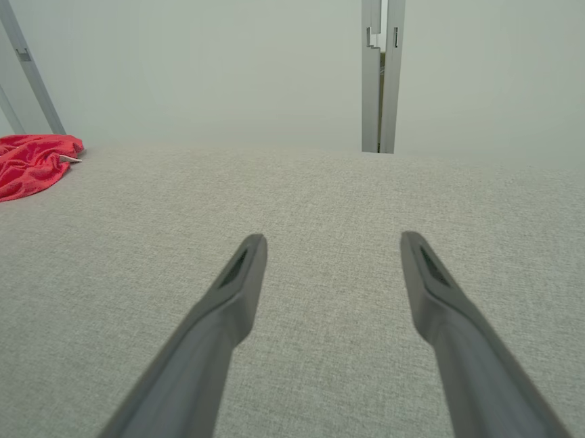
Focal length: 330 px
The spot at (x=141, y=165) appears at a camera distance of 48.6 cm.
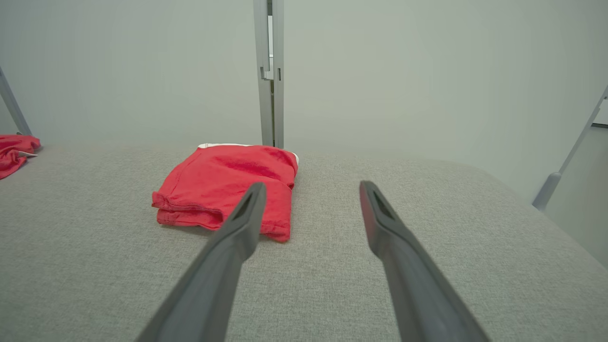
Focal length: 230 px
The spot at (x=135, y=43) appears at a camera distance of 71.0 cm.
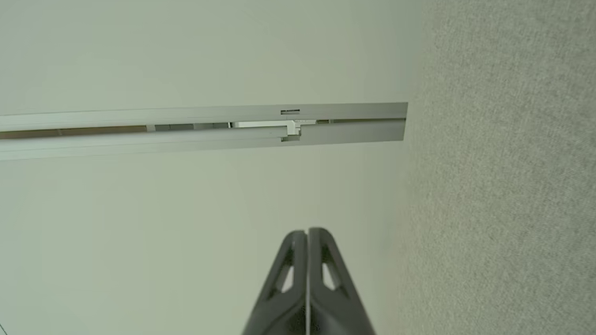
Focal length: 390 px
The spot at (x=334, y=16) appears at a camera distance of 66.7 cm.
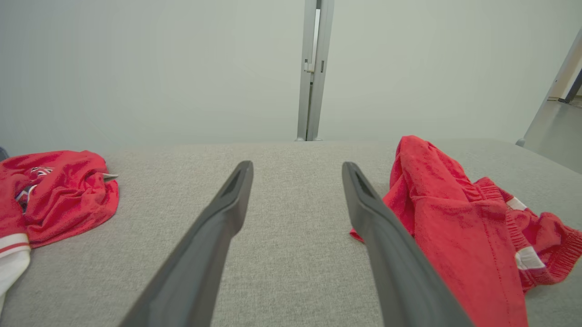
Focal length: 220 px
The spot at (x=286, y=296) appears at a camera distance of 19.3 cm.
